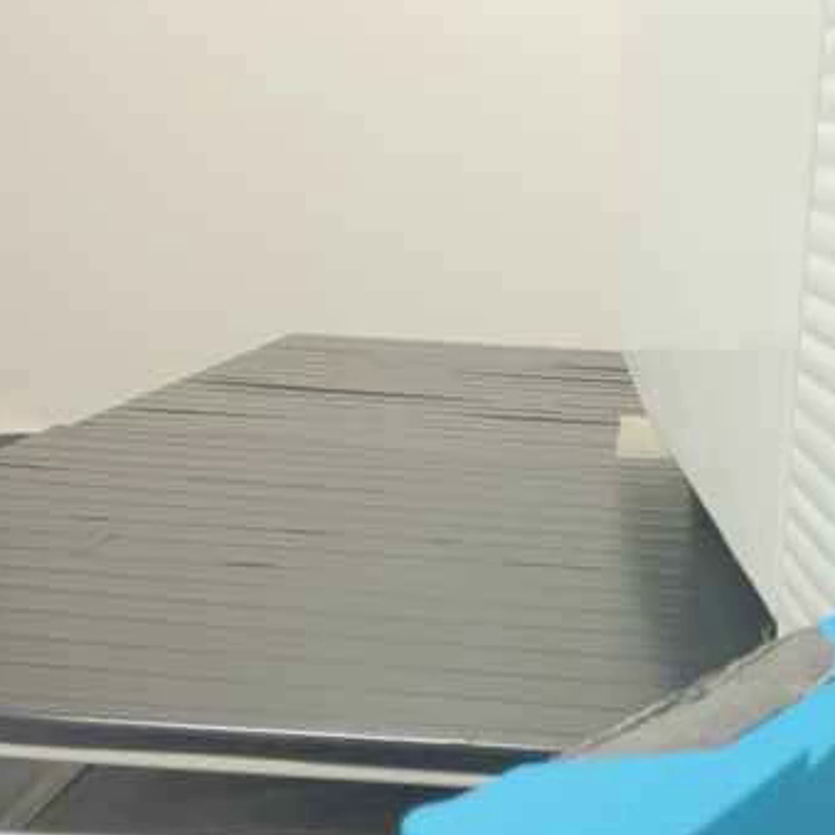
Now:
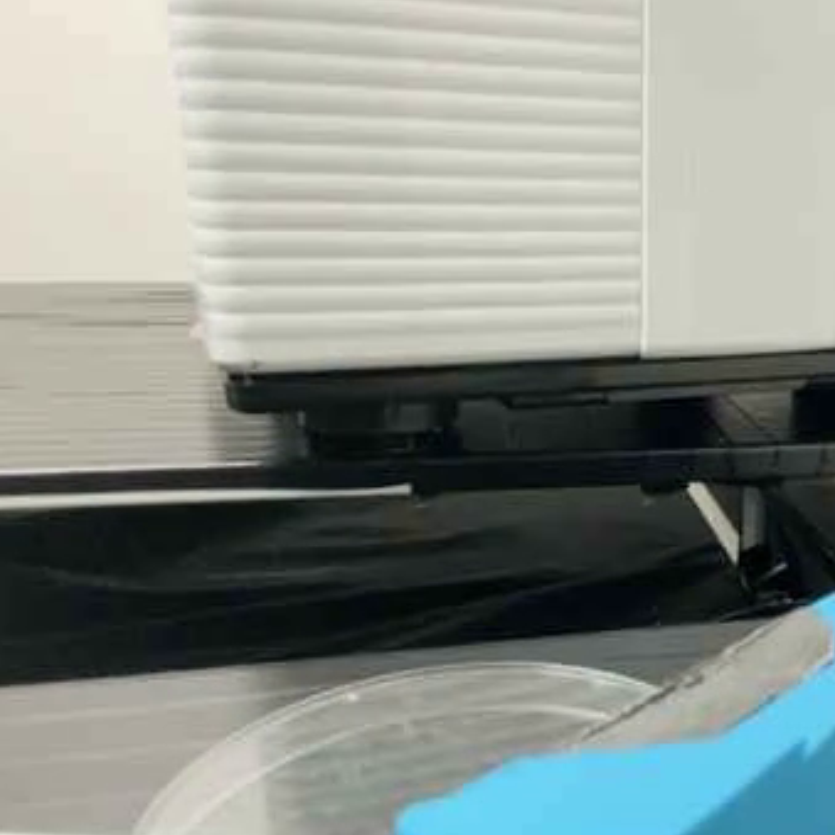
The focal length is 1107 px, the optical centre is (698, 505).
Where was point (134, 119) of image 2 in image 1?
[524, 177]
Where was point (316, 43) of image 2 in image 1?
out of view
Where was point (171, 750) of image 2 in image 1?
out of view
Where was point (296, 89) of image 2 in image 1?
out of view
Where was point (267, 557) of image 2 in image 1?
hidden
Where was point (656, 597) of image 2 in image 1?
out of view
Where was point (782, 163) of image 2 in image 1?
out of view
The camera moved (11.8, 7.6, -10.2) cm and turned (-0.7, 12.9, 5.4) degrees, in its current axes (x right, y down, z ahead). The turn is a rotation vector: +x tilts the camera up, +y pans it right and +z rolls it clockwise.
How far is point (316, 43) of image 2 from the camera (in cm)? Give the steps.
Match in image 1: out of view, so can't triangulate
Depth by eye: about 29.1 cm
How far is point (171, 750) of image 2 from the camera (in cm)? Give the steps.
Match in image 1: out of view, so can't triangulate
Depth by eye: about 19.4 cm
